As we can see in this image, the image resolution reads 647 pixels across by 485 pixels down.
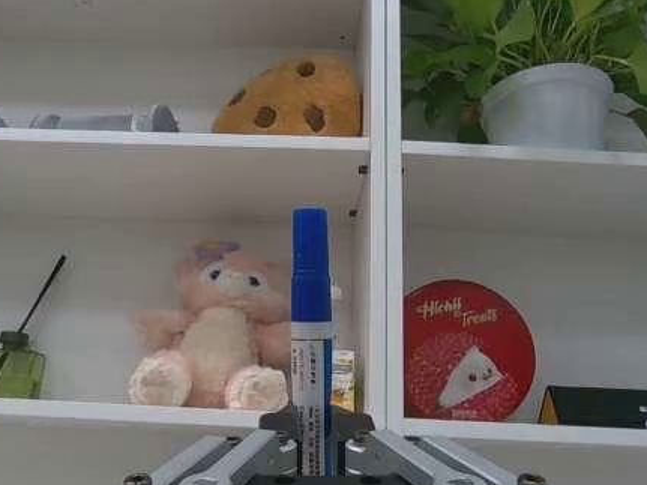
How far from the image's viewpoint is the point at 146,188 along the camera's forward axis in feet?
2.579

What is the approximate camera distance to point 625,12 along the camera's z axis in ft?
2.315

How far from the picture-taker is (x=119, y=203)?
83.2cm

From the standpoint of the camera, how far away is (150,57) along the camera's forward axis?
0.989 meters

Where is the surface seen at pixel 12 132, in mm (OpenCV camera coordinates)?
(-366, -130, 678)

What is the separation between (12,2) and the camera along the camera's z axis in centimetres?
91.5

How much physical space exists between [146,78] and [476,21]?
1.760 ft

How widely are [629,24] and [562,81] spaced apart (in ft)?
0.294

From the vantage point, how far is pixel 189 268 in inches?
31.54

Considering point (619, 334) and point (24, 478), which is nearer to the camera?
point (24, 478)

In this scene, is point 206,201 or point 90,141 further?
point 206,201

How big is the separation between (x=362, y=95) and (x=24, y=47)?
1.939ft

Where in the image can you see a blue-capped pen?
(312,331)

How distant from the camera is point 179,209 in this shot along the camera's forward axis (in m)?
0.851

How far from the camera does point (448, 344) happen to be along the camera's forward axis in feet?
2.534

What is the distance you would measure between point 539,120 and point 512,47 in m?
0.095

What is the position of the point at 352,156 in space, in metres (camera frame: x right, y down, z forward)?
(0.033, -0.101, 0.713)

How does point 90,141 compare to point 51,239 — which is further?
point 51,239
